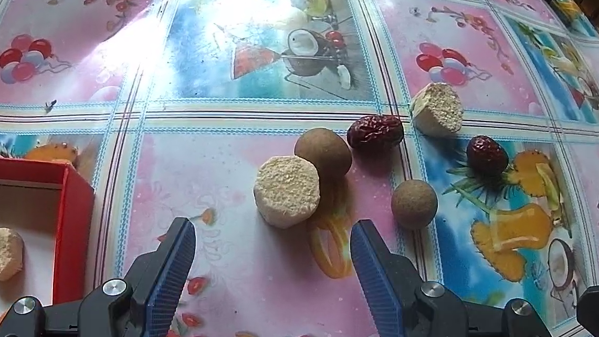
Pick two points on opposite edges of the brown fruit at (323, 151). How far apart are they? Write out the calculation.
Real span ≈ 2.6 cm
Edges: (303, 133), (347, 172)
Span in the image = √((347 − 303)² + (172 − 133)²) = 59 px
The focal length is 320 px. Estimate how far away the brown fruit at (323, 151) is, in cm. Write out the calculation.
Depth = focal length × real span / span in the image = 320 × 2.6 / 59 = 14.1 cm
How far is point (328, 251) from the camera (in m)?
0.137
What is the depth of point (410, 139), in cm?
16.6
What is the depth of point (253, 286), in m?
0.128
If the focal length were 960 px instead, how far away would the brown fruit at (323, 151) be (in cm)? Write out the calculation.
Depth = focal length × real span / span in the image = 960 × 2.6 / 59 = 42.3 cm
